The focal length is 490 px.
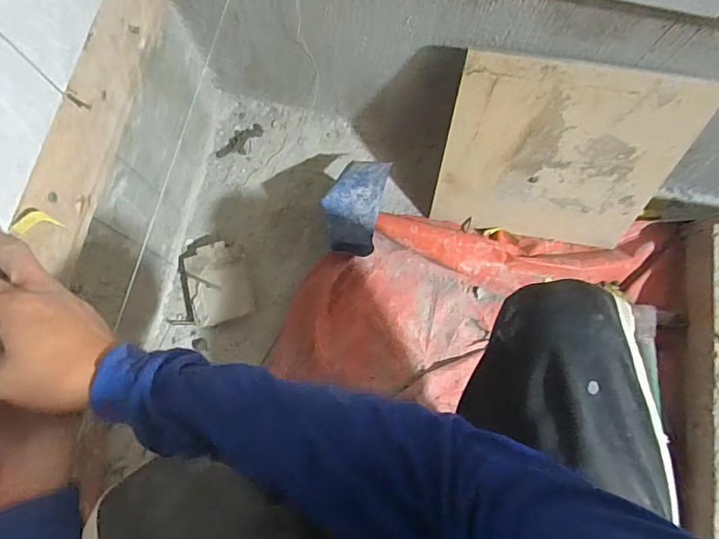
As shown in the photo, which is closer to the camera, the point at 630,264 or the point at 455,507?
the point at 455,507

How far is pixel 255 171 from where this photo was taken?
0.822 metres

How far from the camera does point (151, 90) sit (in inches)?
24.35

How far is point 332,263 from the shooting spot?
734 mm

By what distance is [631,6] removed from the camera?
1.581ft

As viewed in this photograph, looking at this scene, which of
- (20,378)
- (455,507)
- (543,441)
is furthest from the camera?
(543,441)

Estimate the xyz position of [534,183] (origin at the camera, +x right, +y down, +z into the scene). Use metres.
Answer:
(0.249, -0.123, 0.697)

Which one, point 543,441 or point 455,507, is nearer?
point 455,507

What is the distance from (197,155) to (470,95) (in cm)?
43.4

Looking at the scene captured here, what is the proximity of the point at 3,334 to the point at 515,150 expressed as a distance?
23.33 inches

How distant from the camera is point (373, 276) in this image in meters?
0.770

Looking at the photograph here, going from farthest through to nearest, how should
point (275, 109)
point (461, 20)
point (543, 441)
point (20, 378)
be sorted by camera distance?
point (275, 109) → point (461, 20) → point (543, 441) → point (20, 378)

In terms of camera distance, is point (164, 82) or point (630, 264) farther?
point (630, 264)

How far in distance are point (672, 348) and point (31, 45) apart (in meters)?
0.855

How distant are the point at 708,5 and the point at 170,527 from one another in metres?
0.590

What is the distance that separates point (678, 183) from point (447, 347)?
448 mm

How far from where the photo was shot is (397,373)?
0.730 meters

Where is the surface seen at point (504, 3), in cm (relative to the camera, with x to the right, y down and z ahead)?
(15.2, -28.0, 51.5)

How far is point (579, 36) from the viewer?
535 millimetres

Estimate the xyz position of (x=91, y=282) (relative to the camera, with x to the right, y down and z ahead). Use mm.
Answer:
(-309, 15, 569)

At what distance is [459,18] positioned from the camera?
0.548m

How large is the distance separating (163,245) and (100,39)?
1.032 feet

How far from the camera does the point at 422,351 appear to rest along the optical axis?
74.7 centimetres
